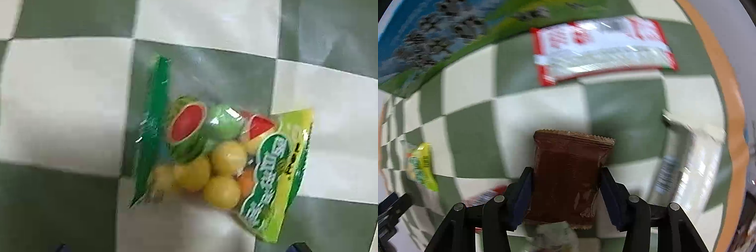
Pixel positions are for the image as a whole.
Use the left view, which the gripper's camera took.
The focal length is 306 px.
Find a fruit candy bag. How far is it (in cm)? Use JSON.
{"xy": [219, 162], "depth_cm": 13.3}
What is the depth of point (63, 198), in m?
0.148
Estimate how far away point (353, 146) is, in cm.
14.8
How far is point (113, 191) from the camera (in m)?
0.148
